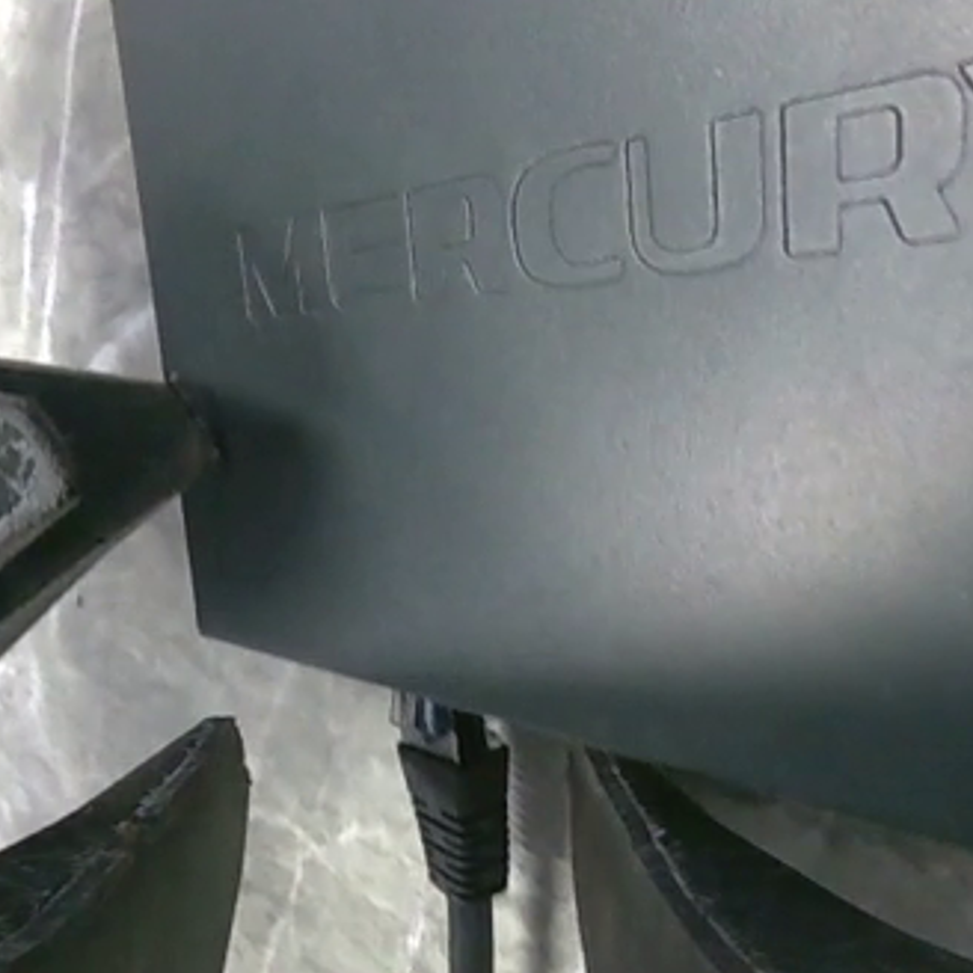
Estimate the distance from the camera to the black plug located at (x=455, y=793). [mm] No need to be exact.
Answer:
~151 mm.
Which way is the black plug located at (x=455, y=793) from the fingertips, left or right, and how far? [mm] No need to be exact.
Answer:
Right 7 mm.
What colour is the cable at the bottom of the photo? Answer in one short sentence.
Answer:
The cable is black.
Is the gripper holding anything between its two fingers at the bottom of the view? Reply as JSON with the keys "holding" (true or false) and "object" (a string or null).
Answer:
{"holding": false, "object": null}
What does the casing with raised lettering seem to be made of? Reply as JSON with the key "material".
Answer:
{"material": "plastic"}
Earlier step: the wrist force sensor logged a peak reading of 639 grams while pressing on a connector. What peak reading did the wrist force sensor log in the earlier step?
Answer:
639 grams
